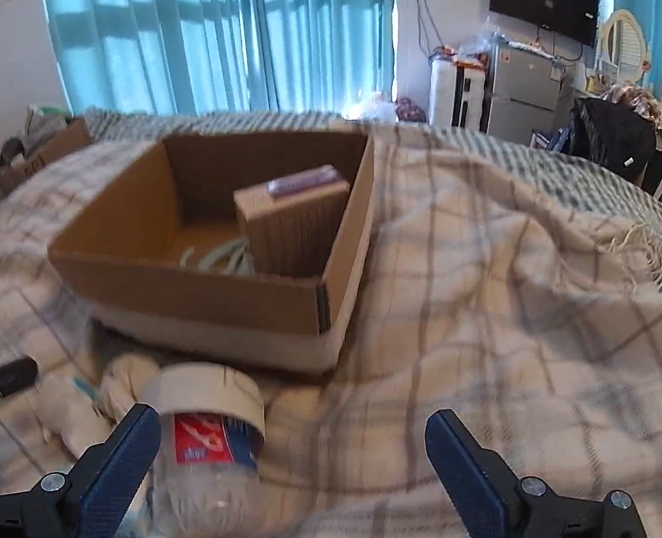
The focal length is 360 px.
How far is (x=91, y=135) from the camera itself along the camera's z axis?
0.67 meters

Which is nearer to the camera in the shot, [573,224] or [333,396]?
[333,396]

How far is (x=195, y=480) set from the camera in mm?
148

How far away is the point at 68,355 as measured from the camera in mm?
240

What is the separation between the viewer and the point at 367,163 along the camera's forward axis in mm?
276

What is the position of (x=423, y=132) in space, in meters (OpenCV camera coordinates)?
(0.134, -0.195, 0.470)

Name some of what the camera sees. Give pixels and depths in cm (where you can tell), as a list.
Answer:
- plaid blanket [497,328]: 25.4 cm
- white crumpled cloth [87,402]: 18.9 cm
- clear plastic jar [207,442]
- pale green clip [220,257]: 33.3 cm
- brown carton [294,217]: 23.1 cm
- open cardboard box [207,293]: 19.1 cm

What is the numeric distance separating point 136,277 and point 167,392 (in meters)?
0.07

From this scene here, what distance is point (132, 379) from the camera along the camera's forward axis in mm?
207

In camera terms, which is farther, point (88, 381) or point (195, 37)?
point (195, 37)

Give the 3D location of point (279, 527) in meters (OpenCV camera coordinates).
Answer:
(-0.026, 0.147, 0.162)

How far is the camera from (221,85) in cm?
177.7

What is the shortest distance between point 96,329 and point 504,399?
1.065ft

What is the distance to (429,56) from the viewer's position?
189.7cm

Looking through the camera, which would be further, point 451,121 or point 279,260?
point 451,121

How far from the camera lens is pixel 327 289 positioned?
0.593 feet

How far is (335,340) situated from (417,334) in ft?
0.21

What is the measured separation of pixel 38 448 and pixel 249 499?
17.1cm
